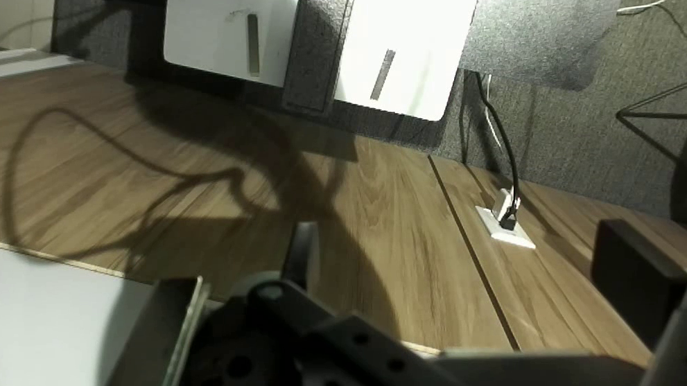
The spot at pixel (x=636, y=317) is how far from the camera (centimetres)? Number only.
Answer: 13.2
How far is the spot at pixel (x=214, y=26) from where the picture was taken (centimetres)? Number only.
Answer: 52.3
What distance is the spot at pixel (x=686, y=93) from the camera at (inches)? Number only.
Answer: 47.8
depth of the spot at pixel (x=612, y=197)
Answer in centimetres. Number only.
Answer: 131.2
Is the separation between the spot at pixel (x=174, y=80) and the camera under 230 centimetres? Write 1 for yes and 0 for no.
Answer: 1
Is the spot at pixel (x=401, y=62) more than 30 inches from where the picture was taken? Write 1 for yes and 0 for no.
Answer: 0
